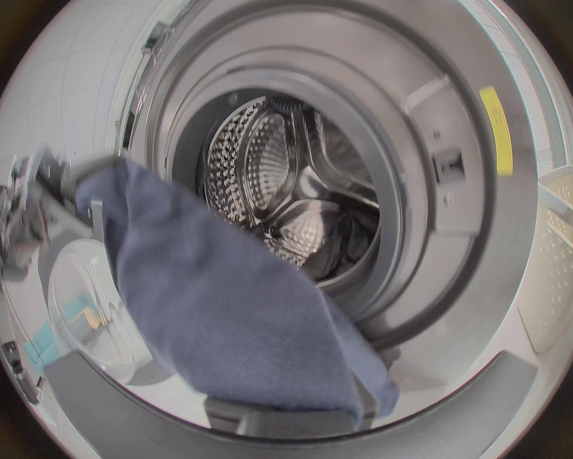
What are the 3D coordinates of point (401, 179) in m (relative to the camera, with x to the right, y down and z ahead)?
(0.075, -0.032, 0.085)

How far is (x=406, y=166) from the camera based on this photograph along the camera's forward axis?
81mm

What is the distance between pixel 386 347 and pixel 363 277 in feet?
0.333

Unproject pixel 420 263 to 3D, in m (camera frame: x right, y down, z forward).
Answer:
(0.109, 0.028, 0.100)

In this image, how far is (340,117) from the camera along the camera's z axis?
8.4cm

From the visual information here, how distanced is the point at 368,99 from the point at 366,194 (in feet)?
1.035

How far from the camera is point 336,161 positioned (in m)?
0.351

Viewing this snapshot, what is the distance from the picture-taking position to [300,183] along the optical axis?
0.407 metres

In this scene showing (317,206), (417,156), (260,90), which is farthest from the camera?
(317,206)

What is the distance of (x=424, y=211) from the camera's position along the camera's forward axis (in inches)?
3.38

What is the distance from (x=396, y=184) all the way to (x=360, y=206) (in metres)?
0.306

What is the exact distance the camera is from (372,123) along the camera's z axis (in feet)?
0.256

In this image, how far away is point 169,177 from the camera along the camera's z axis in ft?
0.618

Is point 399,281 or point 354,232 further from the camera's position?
point 354,232

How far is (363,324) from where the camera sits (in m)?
0.152

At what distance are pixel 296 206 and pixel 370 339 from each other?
368mm

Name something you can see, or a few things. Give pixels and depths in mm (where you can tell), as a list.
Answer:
- dark garment (352, 239): 261 mm
- cloth (227, 311)

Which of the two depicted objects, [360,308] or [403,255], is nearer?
[403,255]
